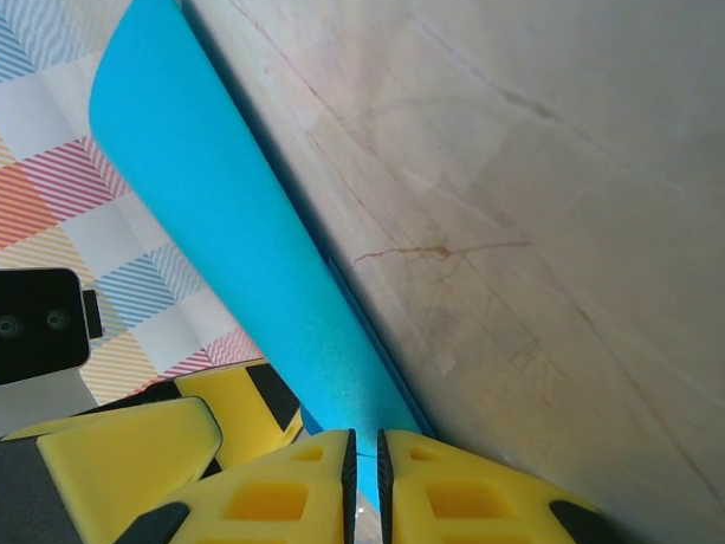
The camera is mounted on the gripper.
Is it the spot at (54, 472) or the spot at (279, 124) that's closer to the camera?
Answer:
The spot at (279, 124)
how far past the spot at (261, 99) is the spot at (90, 232), depth-wise
Round it.
Answer:
55 centimeters
Tell me: the spot at (161, 321) or the spot at (214, 207), which is nearer the camera?
Answer:
The spot at (214, 207)
please estimate depth for the spot at (594, 118)
Round it.
Answer:
3 centimeters
The spot at (214, 207) and the spot at (261, 99): distance? Round it.
Answer:
3 centimeters
How much distance lies between the spot at (594, 118) and the spot at (279, 124), point to point? Round it.
Answer:
6 centimeters
